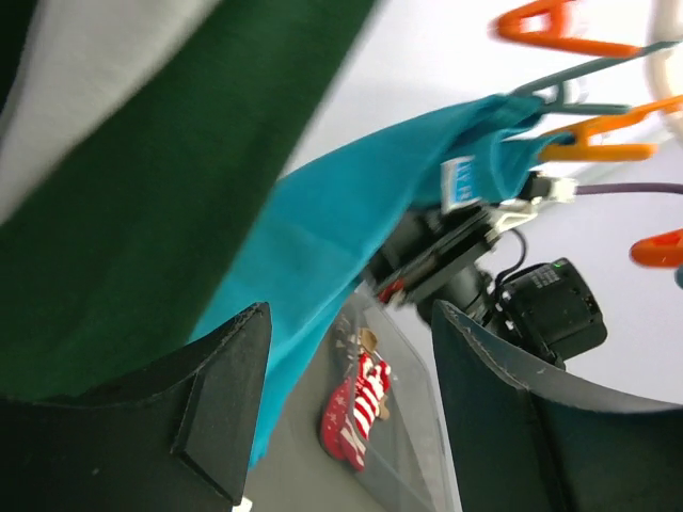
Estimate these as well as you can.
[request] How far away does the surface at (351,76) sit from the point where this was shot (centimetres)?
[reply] about 61.9 cm
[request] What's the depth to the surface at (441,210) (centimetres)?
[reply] about 27.2 cm
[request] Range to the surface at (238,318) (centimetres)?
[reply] about 12.5 cm
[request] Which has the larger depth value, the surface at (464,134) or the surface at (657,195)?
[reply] the surface at (657,195)
